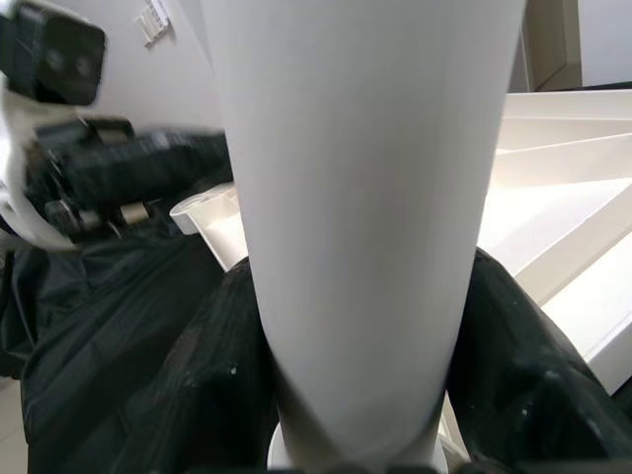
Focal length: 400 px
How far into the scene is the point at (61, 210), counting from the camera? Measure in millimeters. approx. 173 mm
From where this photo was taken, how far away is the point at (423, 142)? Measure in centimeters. approx. 5.3 cm
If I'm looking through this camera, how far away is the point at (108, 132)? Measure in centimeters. approx. 18.6 cm
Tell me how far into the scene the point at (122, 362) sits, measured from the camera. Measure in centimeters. approx. 31.8 cm
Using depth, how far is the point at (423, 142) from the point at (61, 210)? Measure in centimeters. approx. 17.3 cm
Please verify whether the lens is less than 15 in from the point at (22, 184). yes
